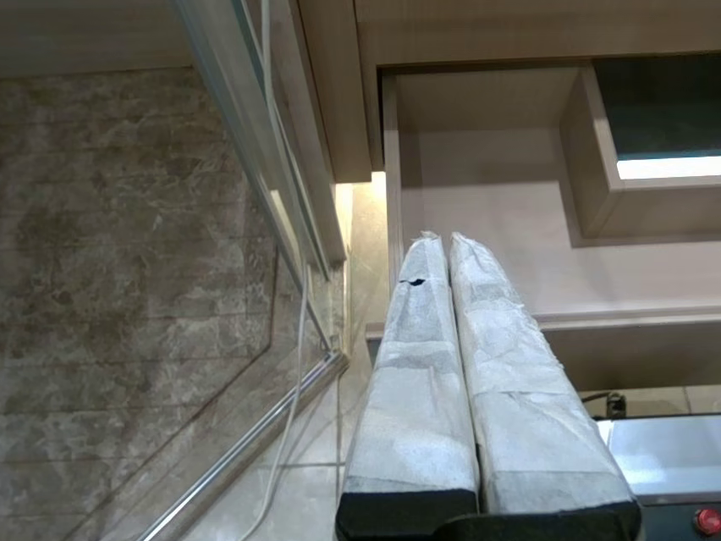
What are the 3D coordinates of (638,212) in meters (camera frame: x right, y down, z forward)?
(0.346, -0.072, 0.666)

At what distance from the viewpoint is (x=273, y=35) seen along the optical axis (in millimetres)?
540

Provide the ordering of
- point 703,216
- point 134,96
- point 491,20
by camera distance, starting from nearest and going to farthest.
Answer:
point 491,20
point 703,216
point 134,96

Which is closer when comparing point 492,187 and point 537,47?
point 537,47

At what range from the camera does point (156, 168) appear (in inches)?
41.12

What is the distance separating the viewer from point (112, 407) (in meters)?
0.832

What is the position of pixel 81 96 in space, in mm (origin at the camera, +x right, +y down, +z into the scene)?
(-546, -341, 1119)

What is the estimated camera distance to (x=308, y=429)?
0.839m

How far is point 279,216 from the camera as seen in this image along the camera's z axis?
532 millimetres

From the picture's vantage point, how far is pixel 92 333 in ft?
2.922

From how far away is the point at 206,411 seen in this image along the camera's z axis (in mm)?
827

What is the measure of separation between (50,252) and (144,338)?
0.245 meters

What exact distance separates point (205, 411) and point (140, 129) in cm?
57.1

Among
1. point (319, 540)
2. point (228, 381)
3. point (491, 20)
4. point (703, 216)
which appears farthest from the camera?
point (228, 381)

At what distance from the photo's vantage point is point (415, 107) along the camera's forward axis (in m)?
0.751

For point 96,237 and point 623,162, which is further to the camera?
point 96,237

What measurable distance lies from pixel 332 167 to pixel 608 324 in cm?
45.8

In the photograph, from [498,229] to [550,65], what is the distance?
8.48 inches

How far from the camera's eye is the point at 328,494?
78.8 centimetres

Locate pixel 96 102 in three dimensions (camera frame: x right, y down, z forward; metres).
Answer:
(-0.513, -0.327, 1.111)

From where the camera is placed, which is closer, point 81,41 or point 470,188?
point 470,188

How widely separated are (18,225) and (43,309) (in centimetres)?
18.4

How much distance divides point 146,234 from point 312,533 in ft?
1.864
